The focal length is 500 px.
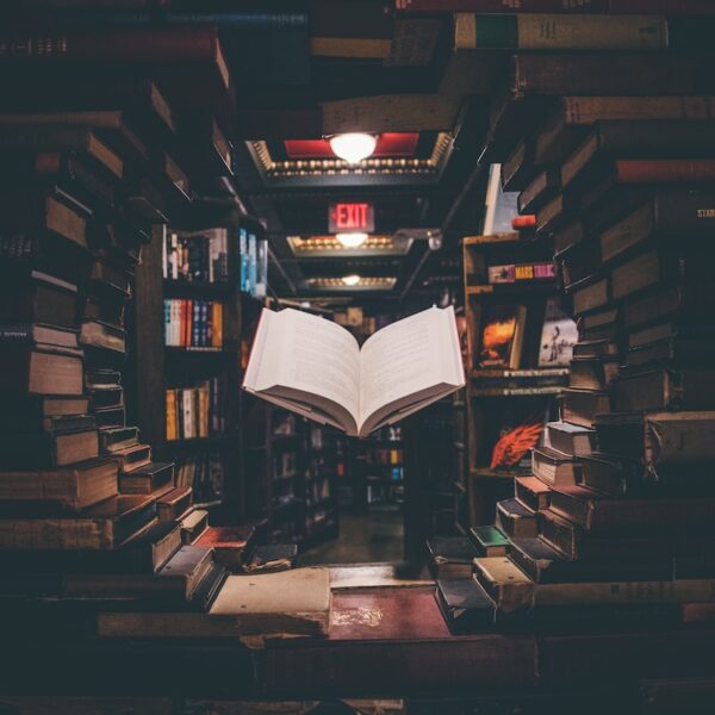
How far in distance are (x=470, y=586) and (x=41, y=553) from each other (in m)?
0.80

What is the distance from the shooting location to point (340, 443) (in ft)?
19.3

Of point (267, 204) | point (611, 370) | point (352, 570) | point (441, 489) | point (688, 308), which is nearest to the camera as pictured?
point (688, 308)

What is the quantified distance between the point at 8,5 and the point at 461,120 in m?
0.87

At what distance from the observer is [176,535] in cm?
103

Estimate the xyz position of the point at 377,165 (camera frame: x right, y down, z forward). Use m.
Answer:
(0.15, -1.45, 3.79)

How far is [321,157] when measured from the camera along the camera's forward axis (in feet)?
12.0

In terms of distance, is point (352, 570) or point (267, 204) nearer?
point (352, 570)

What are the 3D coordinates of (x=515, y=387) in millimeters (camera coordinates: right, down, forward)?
(810, 156, 2578)

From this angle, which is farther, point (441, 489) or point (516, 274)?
point (441, 489)

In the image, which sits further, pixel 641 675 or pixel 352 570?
pixel 352 570

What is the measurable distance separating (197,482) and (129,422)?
87cm

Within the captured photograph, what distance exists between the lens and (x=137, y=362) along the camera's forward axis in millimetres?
2037

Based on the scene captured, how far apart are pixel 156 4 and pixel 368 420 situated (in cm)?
82

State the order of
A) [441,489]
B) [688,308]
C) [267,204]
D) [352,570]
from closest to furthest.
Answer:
[688,308] < [352,570] < [441,489] < [267,204]

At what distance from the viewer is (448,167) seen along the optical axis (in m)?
3.59

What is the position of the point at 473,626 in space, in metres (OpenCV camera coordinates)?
(0.21, 0.48, 0.90)

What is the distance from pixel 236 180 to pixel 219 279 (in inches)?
52.0

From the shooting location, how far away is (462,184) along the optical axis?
392 centimetres

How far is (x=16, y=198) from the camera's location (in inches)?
32.2

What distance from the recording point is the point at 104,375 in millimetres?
1032

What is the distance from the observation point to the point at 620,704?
870mm

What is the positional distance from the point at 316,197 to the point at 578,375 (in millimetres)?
3341
